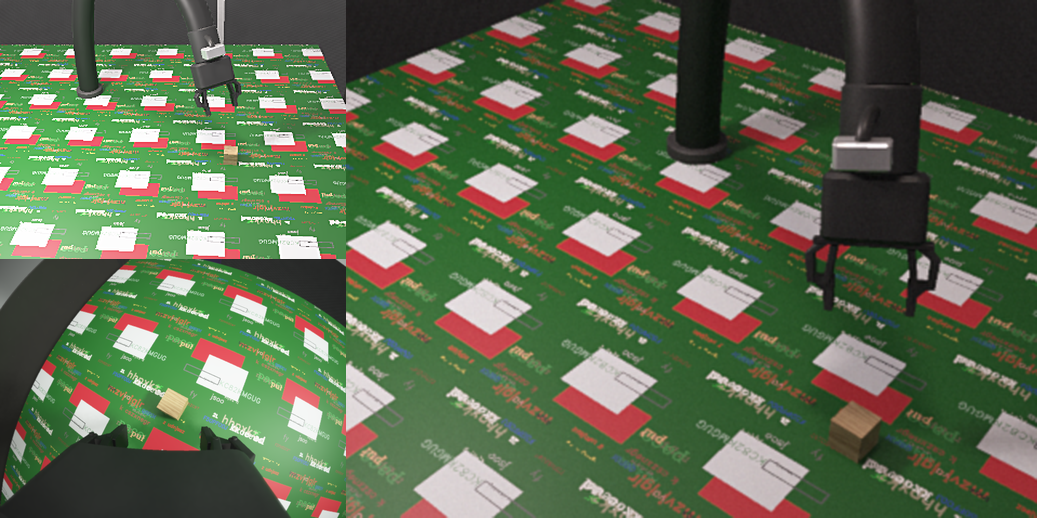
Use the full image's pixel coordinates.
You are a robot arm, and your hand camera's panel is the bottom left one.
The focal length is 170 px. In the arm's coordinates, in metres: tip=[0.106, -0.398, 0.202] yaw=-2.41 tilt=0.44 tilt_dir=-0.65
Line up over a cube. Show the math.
Cube: at (173, 404)
Where the gripper would land: (175, 436)
Gap right in the picture ≈ -0.001 m
Gap up in the picture ≈ 0.048 m
Picture right, in the arm's axes = (cos(yaw), sin(yaw)) = (cos(-2.41), sin(-2.41)) = (-0.744, -0.668)
Picture up, in the arm's axes = (-sin(yaw), cos(yaw)) = (0.668, -0.744)
Move = gap right · picture right + gap up · picture up = -0.001 · (-0.744, -0.668) + 0.048 · (0.668, -0.744) = (0.033, -0.035) m
Goal = tip + move = (0.106, -0.398) + (0.033, -0.035) = (0.139, -0.433) m
Distance to move = √(0.033² + (-0.035)²) = 0.048 m
Already lined up (within 0.02 m)? 0.048 ≥ 0.02, so no
